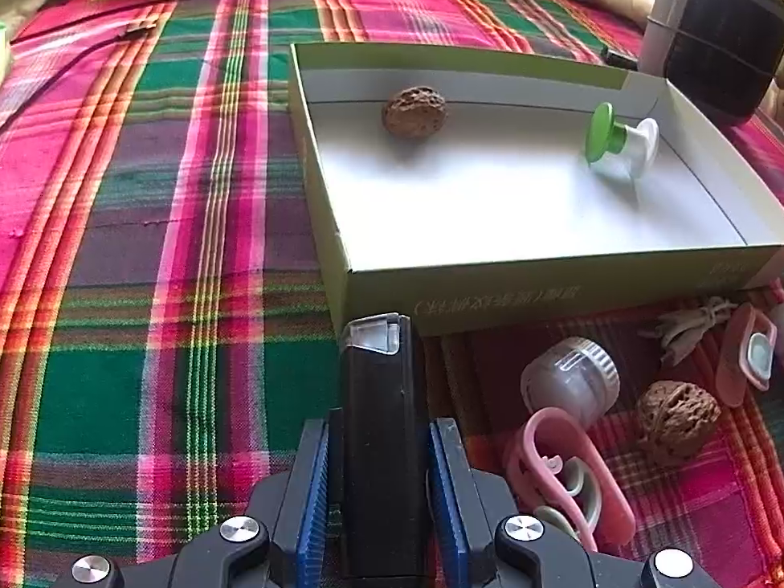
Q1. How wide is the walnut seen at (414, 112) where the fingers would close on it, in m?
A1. 0.030 m

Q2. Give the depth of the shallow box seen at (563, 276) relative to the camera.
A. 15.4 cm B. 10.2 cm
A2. A.

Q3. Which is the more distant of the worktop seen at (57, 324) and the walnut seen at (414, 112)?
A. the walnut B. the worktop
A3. A.

